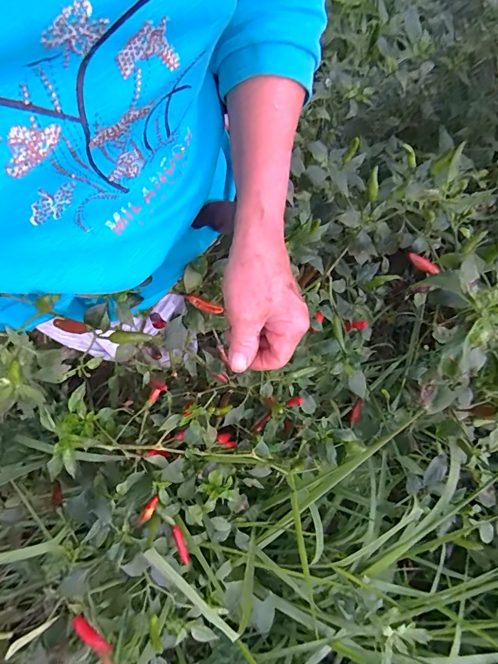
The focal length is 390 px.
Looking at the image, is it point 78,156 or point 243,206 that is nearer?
point 78,156

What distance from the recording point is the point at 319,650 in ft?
1.935

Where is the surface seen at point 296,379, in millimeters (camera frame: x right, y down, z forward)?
(56, 57, 465)

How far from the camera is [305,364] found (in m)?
0.470

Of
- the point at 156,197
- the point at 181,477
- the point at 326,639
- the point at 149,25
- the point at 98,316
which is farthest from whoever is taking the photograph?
the point at 326,639

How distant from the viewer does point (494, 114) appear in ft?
2.479

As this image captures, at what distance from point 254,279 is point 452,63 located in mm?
724

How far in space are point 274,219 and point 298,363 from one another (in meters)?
0.237

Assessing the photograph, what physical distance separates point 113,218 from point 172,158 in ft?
0.195

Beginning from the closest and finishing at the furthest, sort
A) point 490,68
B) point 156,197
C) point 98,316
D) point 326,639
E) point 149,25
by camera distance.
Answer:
point 149,25 < point 156,197 < point 98,316 < point 326,639 < point 490,68

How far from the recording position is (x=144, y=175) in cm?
25.9

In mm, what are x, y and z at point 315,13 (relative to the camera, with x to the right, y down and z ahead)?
(43, -208, 255)

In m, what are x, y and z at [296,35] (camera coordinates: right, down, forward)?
(0.030, -0.191, 0.252)

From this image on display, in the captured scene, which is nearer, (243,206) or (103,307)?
(243,206)

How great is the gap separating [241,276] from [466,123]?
0.775m

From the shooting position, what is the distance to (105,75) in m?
0.183

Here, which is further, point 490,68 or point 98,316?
point 490,68

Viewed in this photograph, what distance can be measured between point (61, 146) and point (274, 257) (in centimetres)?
13.7

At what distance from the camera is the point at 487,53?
2.131 ft

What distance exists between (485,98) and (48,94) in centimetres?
86.6

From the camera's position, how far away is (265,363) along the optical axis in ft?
0.954

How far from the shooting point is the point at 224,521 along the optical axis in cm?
45.7

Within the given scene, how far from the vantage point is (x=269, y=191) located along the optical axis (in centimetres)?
26.2
